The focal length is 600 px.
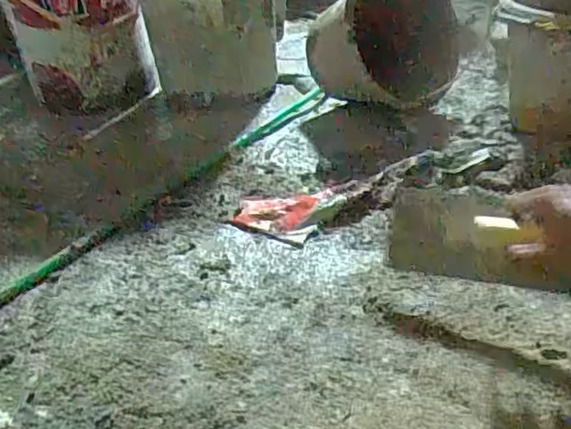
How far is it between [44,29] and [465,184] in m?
0.91

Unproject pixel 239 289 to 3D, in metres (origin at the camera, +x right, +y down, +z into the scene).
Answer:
(-0.059, 0.097, 0.771)

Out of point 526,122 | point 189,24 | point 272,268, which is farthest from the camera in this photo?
point 189,24

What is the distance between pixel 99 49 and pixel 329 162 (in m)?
0.60

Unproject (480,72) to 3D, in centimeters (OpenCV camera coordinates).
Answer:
(43.6, -31.7, 132.8)

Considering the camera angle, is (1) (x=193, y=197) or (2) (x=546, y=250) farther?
(1) (x=193, y=197)

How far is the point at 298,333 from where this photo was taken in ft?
2.23

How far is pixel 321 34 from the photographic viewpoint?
1135mm

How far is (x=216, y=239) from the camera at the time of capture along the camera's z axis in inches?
34.55

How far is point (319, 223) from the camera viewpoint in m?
0.88

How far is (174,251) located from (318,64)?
0.55 m

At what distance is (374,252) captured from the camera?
81.7 cm

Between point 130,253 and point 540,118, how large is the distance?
2.309 feet

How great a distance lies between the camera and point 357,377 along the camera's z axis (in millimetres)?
619

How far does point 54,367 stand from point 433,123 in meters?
0.80

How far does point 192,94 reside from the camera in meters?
1.34

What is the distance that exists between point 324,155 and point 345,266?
34.5 cm

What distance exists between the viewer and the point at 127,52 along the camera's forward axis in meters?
1.29

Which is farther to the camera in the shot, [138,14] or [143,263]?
[138,14]

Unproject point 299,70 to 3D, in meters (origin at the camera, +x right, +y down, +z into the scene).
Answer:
(0.034, -0.341, 1.415)

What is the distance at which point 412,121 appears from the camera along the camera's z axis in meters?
1.14

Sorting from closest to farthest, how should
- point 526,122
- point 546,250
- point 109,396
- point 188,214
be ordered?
point 546,250, point 109,396, point 188,214, point 526,122

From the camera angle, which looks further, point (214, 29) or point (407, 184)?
point (214, 29)
